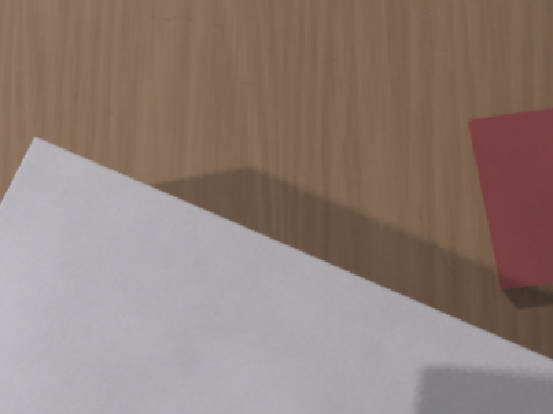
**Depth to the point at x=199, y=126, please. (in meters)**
0.296 m.

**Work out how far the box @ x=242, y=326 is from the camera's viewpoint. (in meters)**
0.185 m.

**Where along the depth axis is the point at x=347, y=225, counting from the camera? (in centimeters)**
28.6 cm.

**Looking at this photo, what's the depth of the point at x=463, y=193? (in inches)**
11.3 in.

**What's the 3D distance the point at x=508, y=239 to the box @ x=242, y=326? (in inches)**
6.0 in.

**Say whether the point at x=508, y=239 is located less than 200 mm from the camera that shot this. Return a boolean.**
False

